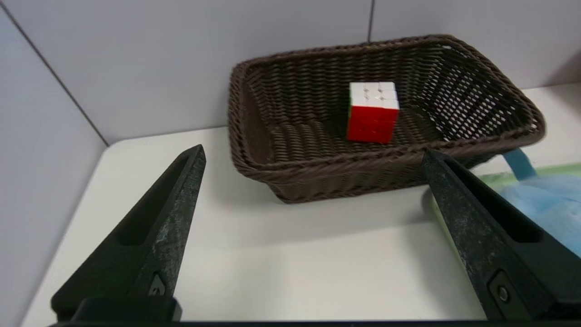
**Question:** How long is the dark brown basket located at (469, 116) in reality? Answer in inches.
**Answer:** about 11.8 inches

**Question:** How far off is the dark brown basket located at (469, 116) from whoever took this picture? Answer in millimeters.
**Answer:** about 350 millimeters

